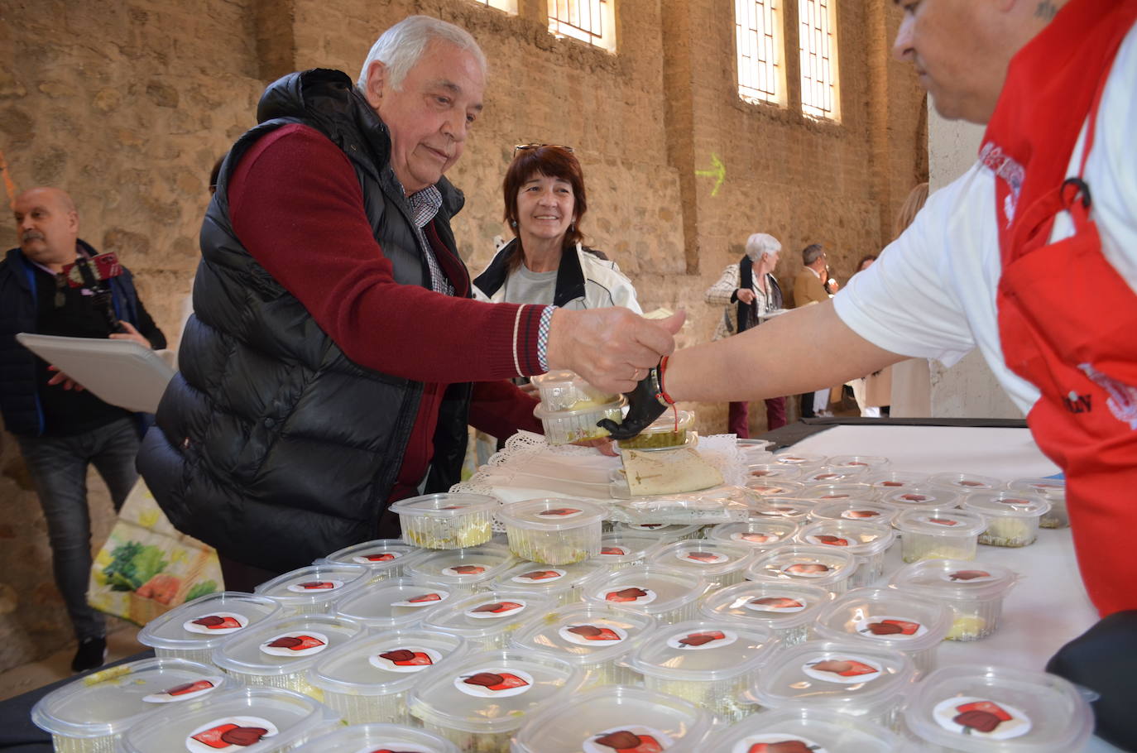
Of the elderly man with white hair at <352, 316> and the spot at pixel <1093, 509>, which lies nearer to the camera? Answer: The spot at pixel <1093, 509>
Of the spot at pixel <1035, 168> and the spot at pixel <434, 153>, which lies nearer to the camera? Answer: The spot at pixel <1035, 168>
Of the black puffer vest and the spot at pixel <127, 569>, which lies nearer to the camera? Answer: The black puffer vest
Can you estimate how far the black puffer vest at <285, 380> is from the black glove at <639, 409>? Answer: 0.50 m
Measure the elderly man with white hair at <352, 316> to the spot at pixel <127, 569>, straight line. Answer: 0.67 m
